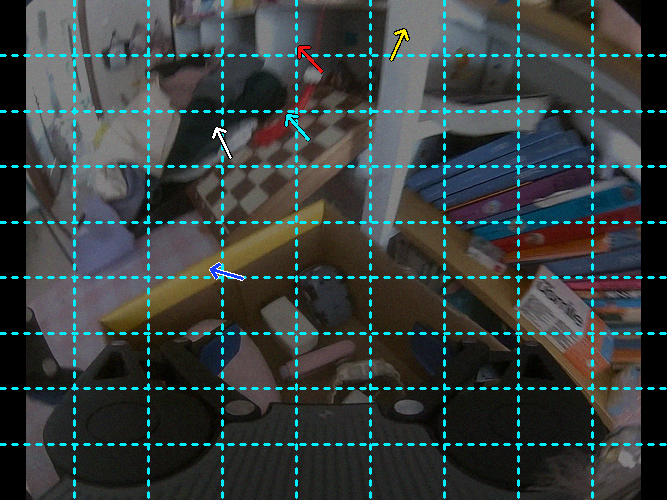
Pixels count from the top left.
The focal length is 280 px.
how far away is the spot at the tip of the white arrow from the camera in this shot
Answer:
0.413 m
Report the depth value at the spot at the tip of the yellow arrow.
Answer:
0.194 m
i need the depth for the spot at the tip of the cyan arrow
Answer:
0.373 m
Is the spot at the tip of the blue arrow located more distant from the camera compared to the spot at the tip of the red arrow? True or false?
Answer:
False
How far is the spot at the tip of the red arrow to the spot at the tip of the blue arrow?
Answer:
0.585 m
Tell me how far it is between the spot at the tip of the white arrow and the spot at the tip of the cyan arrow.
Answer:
0.130 m
